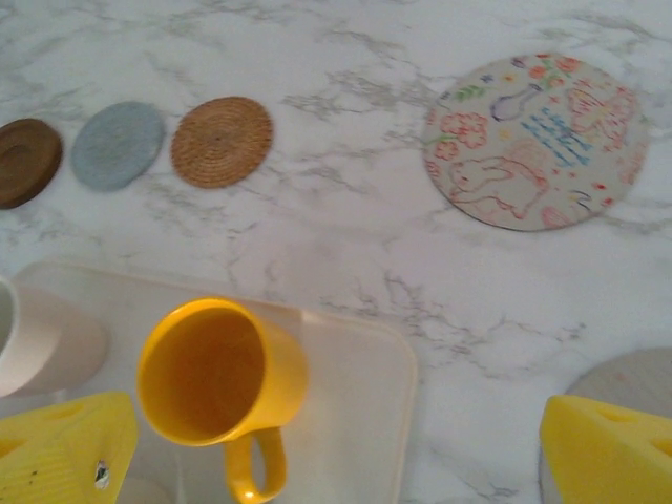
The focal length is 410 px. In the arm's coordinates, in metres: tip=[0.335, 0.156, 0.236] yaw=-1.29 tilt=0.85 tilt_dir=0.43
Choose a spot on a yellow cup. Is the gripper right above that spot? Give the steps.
Yellow cup: at (215, 368)
Where the gripper would land: (392, 428)
Gap right in the picture ≈ -0.131 m
Gap up in the picture ≈ 0.042 m
Picture right, in the arm's axes = (cos(yaw), sin(yaw)) = (cos(-1.29), sin(-1.29)) = (0.277, -0.961)
Picture up, in the arm's axes = (-sin(yaw), cos(yaw)) = (0.961, 0.277)
Move = gap right × picture right + gap up × picture up = -0.131 × (0.277, -0.961) + 0.042 × (0.961, 0.277) = (0.004, 0.138) m
Target = tip + move = (0.335, 0.156) + (0.004, 0.138) = (0.339, 0.294) m
Distance to move = √(0.004² + 0.138²) = 0.138 m
Lined up (within 0.02 m)? 0.138 ≥ 0.02, so no
